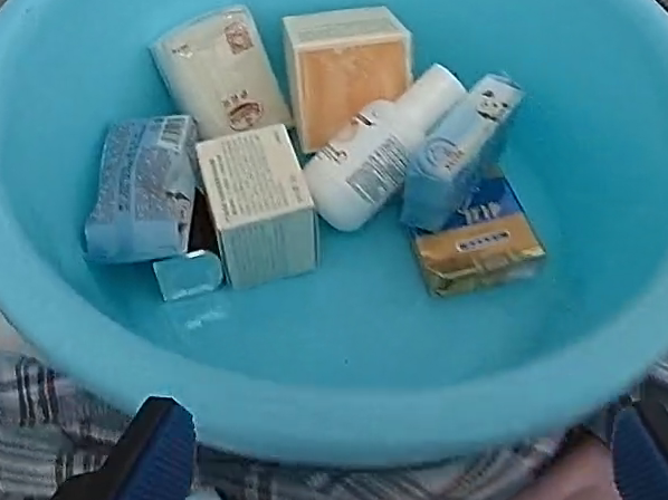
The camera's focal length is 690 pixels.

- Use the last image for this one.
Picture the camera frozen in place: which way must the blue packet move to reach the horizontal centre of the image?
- Right.
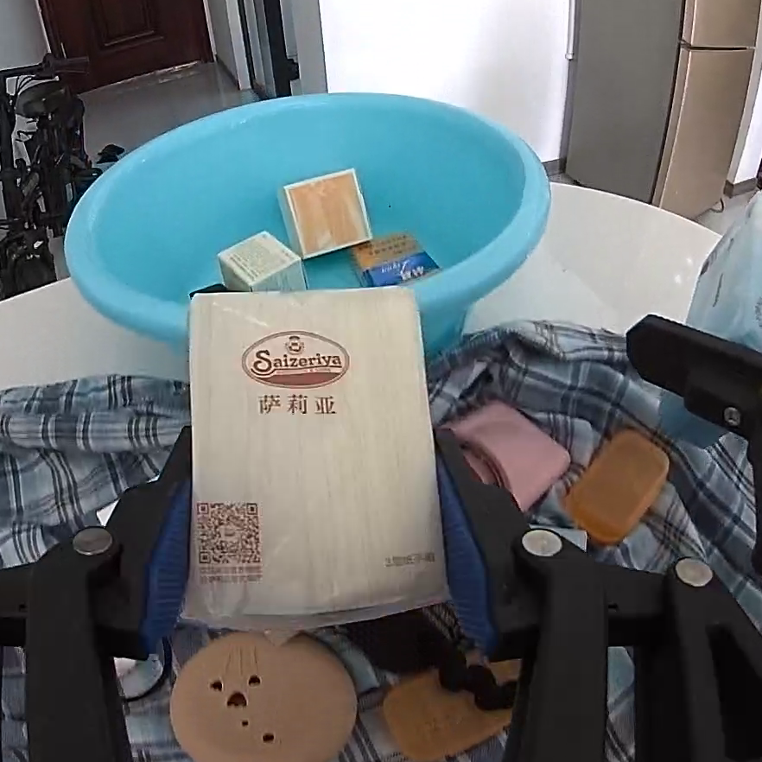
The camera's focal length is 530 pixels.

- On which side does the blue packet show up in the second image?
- Right.
